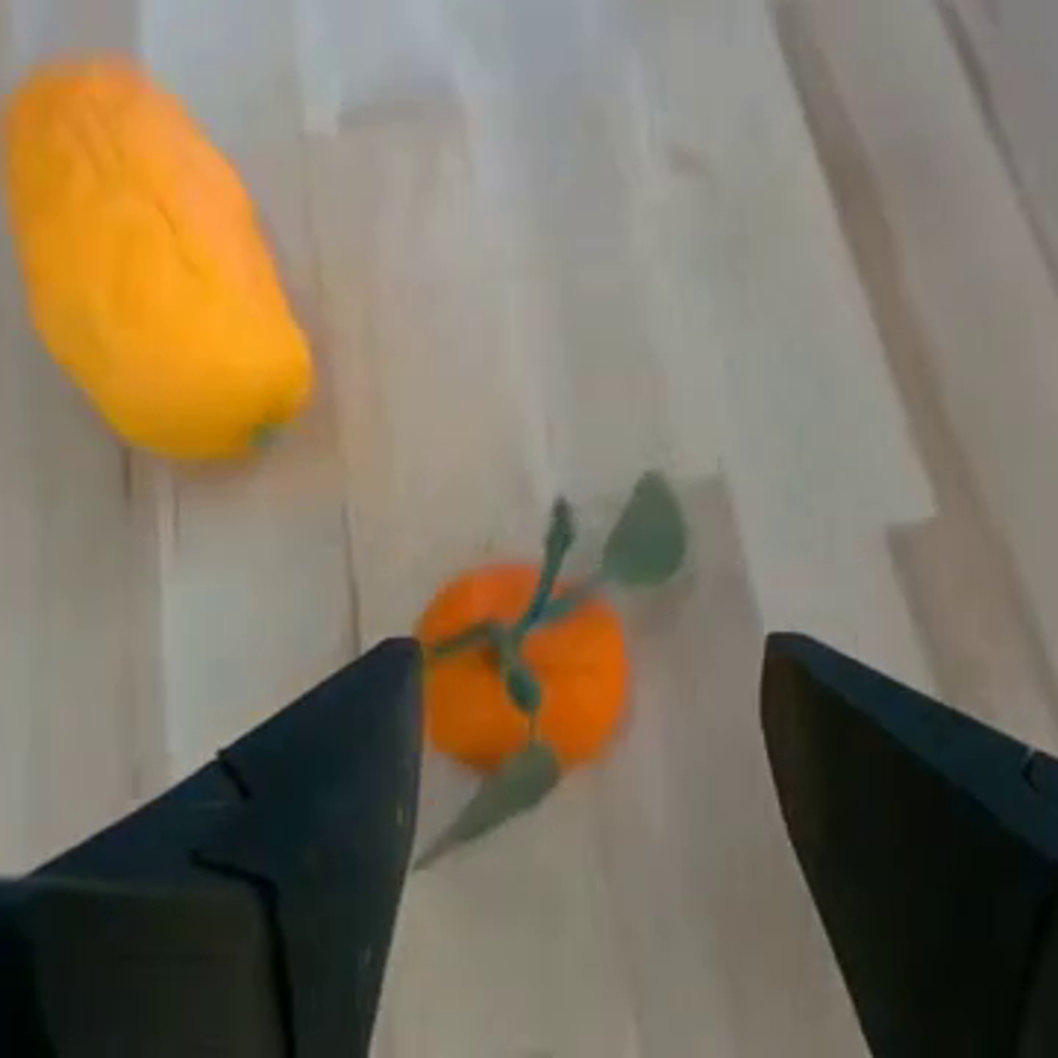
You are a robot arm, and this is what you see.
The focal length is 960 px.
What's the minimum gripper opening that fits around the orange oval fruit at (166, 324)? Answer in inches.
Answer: 2in
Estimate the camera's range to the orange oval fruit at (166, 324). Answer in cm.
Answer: 20cm
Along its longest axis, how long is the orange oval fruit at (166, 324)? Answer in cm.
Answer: 10cm
